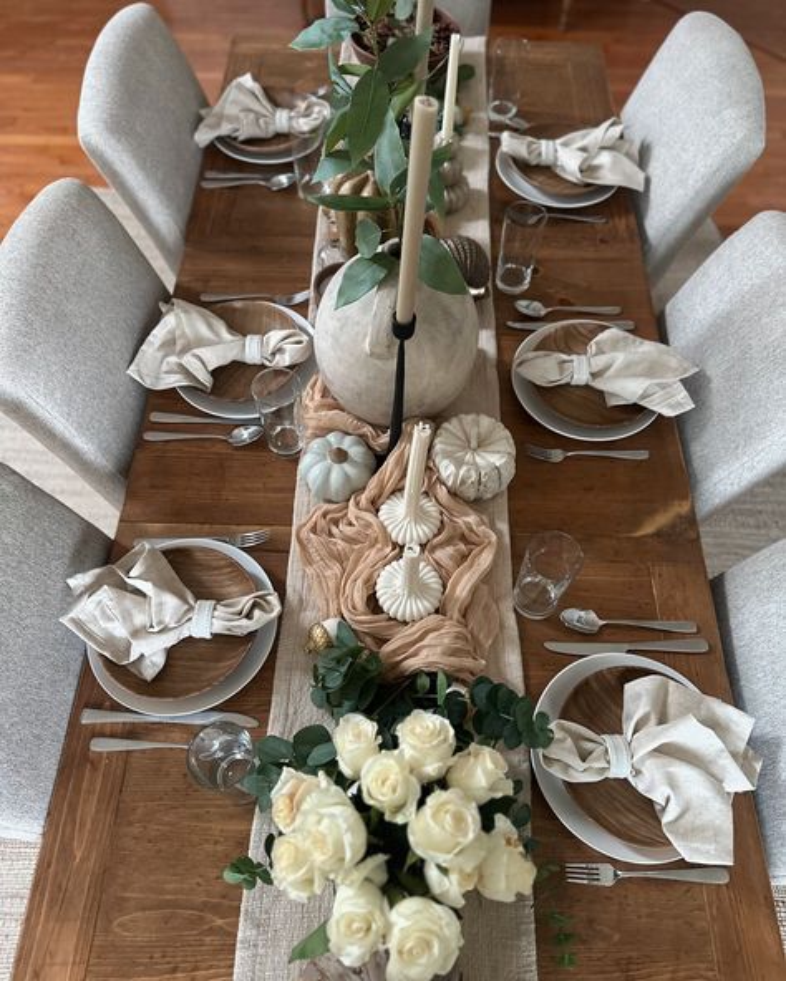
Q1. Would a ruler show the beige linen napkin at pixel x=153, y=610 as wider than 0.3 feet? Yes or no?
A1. Yes.

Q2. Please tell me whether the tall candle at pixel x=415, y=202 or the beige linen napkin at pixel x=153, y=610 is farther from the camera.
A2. The beige linen napkin.

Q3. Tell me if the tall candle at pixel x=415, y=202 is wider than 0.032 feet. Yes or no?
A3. Yes.

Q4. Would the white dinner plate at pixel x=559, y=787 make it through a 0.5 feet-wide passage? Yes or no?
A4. No.

